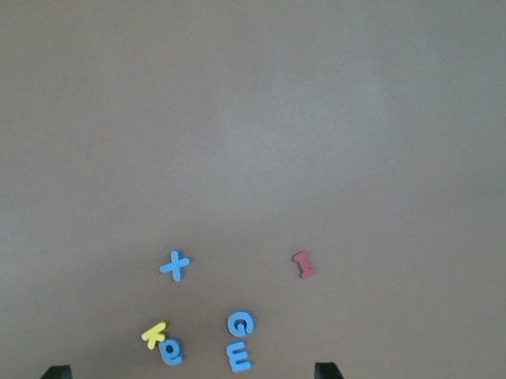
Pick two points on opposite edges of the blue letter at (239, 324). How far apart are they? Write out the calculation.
Real size ≈ 3.3 cm
Opposite edges: (227, 324), (254, 324)
Size in the image = 254 − 227 = 27 px
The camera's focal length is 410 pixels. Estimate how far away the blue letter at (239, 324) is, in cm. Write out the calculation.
Distance = focal length × real size / size in the image = 410 × 3.3 / 27 = 50.1 cm
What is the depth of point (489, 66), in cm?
48.8
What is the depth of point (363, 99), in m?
0.493
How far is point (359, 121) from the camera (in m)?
0.496
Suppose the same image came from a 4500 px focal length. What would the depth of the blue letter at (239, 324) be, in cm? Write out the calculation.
Distance = focal length × real size / size in the image = 4500 × 3.3 / 27 = 550.0 cm
